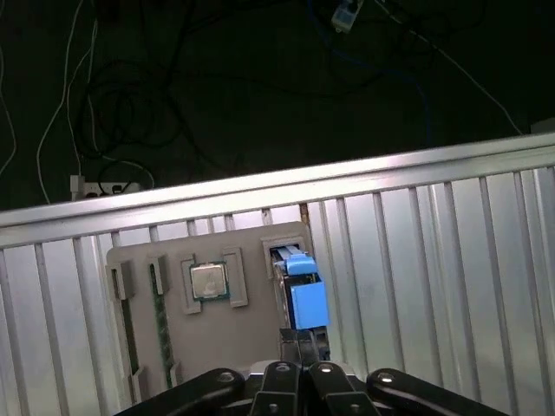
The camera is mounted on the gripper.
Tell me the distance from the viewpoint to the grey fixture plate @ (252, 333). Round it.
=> 0.35 m
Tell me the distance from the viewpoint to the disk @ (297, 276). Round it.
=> 0.21 m
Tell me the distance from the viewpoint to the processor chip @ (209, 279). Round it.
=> 0.34 m
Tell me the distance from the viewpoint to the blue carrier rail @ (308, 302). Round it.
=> 0.20 m
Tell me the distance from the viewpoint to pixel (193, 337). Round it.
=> 0.35 m
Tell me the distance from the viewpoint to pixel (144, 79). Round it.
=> 1.17 m
